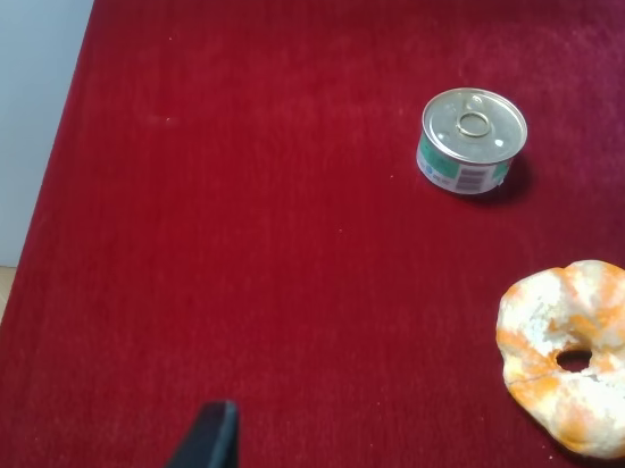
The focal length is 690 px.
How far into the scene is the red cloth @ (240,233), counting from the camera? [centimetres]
Roughly 43.3 cm from the viewpoint.
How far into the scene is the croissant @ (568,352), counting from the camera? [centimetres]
Roughly 38.0 cm from the viewpoint.
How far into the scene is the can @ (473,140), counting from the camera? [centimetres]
Roughly 43.4 cm from the viewpoint.
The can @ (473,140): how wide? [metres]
0.062 m
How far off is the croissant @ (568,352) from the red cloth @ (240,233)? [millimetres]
Around 200 mm, point to point.
